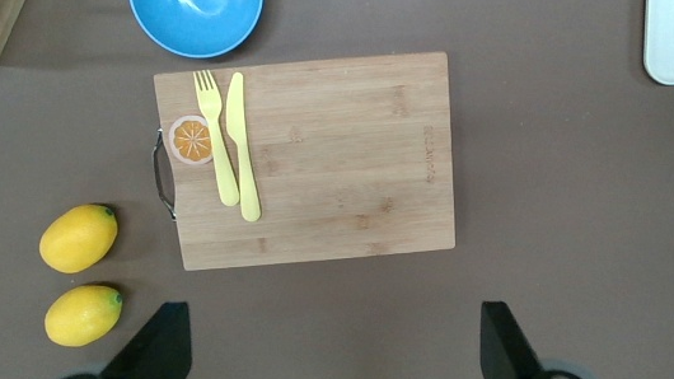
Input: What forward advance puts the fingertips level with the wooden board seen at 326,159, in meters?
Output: About 0.408m along the axis.
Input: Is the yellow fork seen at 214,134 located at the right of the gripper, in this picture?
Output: Nope
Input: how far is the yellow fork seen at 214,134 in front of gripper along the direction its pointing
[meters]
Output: 0.394m forward.
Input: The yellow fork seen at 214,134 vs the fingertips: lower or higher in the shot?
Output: The yellow fork seen at 214,134 is higher in the shot.
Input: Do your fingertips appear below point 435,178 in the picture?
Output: Yep.
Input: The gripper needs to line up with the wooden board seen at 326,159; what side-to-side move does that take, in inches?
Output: I'd say 1.5in to the left.
